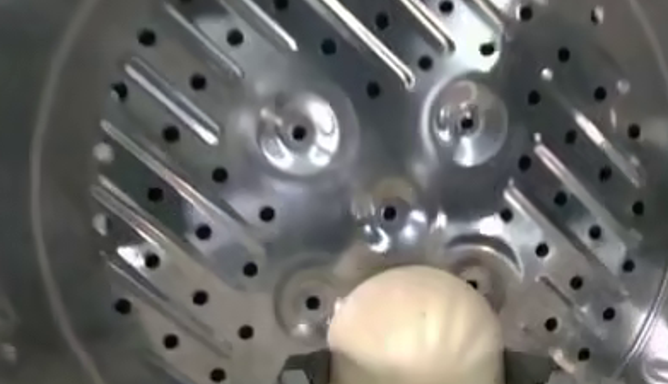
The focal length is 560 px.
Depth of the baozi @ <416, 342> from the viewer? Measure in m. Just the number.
0.222
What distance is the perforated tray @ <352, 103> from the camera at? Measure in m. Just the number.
0.238
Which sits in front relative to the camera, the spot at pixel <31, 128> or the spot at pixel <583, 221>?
spot at pixel <31, 128>
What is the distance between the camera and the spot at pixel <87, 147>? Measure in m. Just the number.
0.230
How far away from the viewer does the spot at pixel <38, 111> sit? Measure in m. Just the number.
0.215
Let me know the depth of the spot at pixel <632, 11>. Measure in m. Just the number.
0.238
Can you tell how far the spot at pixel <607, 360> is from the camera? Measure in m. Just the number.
0.254
